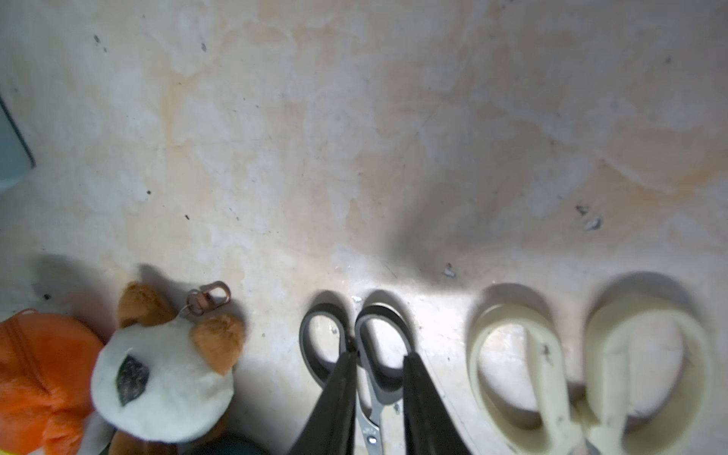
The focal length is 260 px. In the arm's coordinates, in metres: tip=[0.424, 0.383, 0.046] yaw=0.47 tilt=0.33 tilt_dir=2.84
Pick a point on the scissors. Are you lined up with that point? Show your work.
Scissors: at (385, 386)
Spot straight below the gripper: (386, 321)
Offset right in the image ≈ 0.001 m
Offset up in the image ≈ -0.034 m
Image right, in the arm's axes = (cos(yaw), sin(yaw)) = (cos(0.47), sin(0.47)) = (0.892, 0.453)
Image up, in the arm's axes = (-sin(yaw), cos(yaw)) = (-0.453, 0.892)
Move = offset right × image right + offset up × image up = 0.001 × (0.892, 0.453) + (-0.034) × (-0.453, 0.892) = (0.016, -0.030) m
Goal = tip + move = (0.424, 0.383) + (0.016, -0.030) = (0.440, 0.353) m
Length of the move = √(0.016² + (-0.030)²) = 0.034 m
Lined up (within 0.02 m)? 0.034 ≥ 0.02, so no
